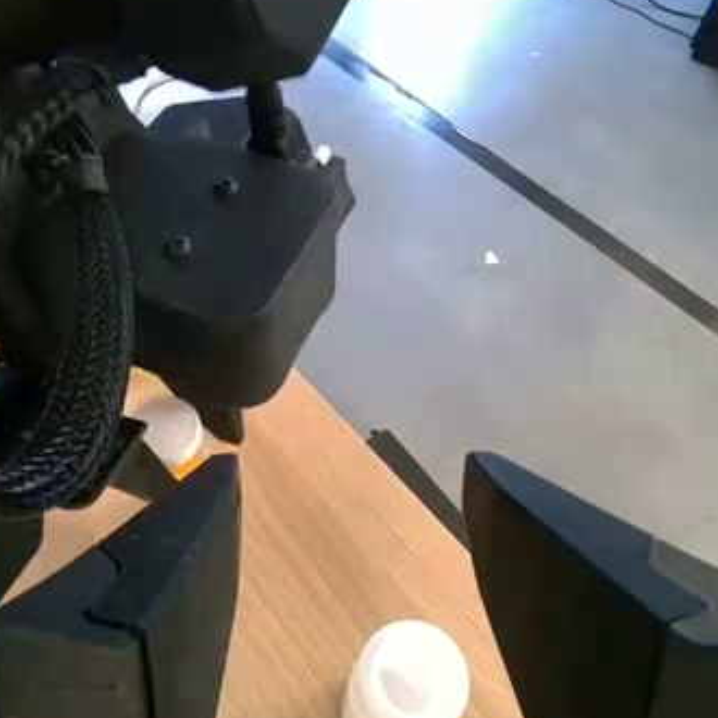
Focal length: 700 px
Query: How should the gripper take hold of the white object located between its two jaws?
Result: Gently, by its opposite sides.
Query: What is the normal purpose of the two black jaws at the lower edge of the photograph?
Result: They are normally used to grasp and hold objects.
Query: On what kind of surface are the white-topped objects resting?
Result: They are resting on a light brown surface with a wood grain.
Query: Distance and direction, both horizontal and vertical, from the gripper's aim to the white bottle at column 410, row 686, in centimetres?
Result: 2.1 cm right and 9.9 cm down should do it.
